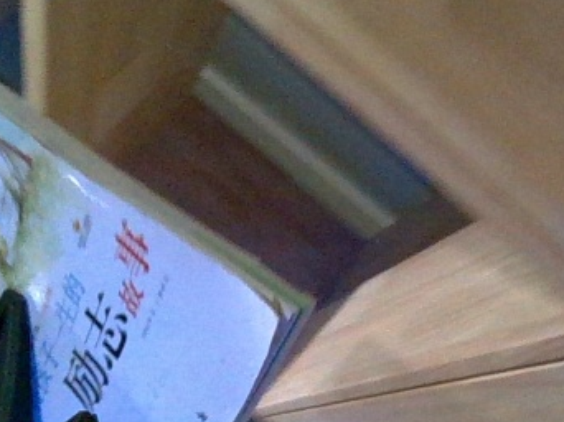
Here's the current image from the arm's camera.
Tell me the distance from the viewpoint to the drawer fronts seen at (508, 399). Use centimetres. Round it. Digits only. 40
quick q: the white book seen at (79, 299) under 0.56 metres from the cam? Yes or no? yes
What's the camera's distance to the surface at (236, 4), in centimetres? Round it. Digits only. 29
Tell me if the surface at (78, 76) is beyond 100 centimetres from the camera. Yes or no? no
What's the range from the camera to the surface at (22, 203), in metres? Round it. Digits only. 0.23
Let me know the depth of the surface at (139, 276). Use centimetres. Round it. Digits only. 21
